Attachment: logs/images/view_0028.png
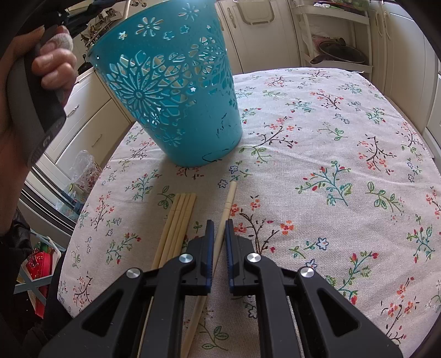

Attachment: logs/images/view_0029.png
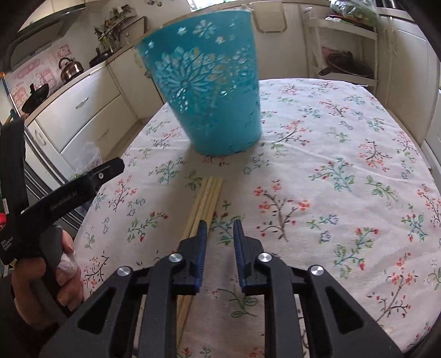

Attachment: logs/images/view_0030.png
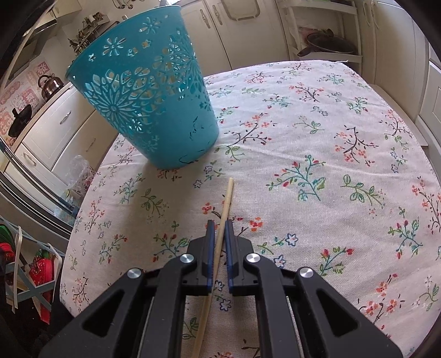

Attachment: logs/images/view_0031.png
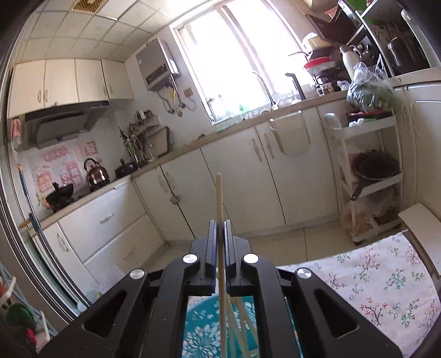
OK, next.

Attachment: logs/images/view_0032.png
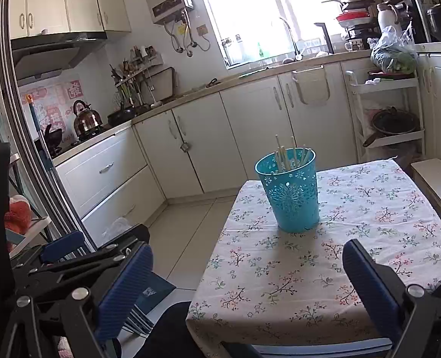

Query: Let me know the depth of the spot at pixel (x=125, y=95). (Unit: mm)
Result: 2004 mm
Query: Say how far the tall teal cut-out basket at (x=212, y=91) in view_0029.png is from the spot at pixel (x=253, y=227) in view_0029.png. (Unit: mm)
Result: 125 mm
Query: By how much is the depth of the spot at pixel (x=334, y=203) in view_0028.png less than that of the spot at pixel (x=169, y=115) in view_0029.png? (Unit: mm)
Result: 219 mm
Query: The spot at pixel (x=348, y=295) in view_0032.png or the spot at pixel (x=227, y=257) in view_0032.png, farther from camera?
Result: the spot at pixel (x=227, y=257) in view_0032.png
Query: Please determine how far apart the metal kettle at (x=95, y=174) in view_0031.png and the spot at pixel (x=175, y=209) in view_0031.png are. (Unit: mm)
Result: 841 mm
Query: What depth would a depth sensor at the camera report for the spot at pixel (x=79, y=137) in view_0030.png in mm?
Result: 923 mm
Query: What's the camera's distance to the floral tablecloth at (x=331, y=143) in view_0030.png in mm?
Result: 139 mm
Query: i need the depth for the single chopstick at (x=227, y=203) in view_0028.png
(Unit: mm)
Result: 144 mm
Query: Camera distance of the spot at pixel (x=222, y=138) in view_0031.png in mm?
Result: 998 mm
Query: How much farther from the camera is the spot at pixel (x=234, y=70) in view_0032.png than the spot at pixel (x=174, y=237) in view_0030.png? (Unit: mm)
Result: 1673 mm
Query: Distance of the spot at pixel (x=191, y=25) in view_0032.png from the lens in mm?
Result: 1703 mm
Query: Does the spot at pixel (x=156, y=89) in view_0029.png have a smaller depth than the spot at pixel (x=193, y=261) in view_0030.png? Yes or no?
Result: no
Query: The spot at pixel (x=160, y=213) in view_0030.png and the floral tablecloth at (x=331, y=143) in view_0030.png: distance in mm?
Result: 183 mm
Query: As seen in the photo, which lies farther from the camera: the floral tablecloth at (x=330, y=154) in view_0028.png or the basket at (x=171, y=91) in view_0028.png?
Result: the floral tablecloth
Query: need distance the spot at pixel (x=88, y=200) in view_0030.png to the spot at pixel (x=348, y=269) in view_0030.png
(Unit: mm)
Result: 341 mm
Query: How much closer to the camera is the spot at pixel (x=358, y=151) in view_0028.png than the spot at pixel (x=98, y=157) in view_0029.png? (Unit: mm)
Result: 673 mm
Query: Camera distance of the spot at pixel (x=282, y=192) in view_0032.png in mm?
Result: 452 mm
